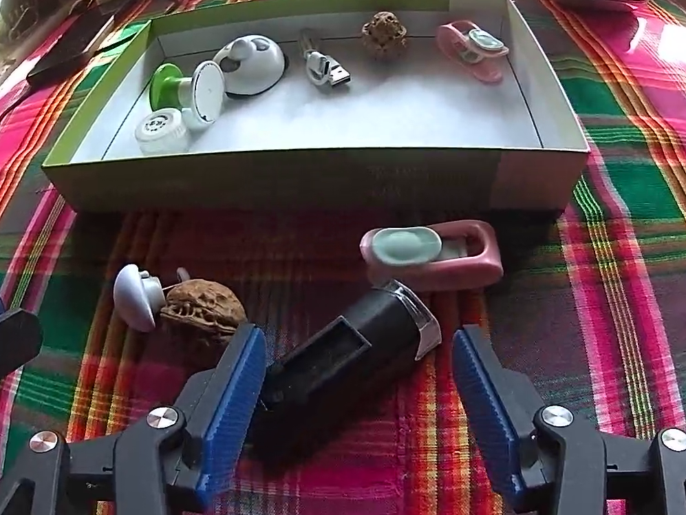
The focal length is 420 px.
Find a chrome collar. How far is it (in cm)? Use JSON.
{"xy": [428, 323], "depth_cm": 12.4}
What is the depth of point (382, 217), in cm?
17.2
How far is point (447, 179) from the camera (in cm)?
15.6
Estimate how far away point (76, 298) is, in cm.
15.9
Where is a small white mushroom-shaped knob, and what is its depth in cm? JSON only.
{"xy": [135, 295], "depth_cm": 13.3}
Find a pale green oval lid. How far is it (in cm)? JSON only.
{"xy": [431, 252], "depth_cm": 13.5}
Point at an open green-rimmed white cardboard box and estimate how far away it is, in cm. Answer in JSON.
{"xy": [317, 173], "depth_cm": 15.7}
